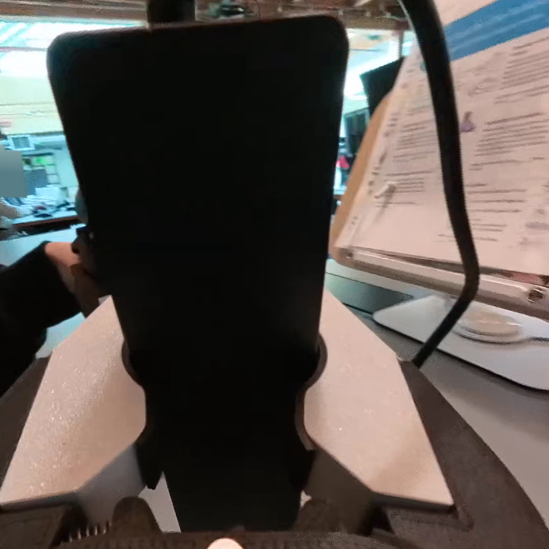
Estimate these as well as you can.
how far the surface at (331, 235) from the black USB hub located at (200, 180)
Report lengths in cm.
It comes to 45.4 centimeters.
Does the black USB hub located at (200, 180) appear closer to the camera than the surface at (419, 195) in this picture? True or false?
True.
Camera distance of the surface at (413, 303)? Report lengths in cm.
The surface at (413, 303) sits about 56.4 centimeters away.
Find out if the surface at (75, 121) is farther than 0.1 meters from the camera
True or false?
False.
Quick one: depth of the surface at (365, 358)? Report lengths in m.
About 0.093 meters from the camera.
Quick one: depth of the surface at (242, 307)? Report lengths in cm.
Close to 8.0 centimeters.
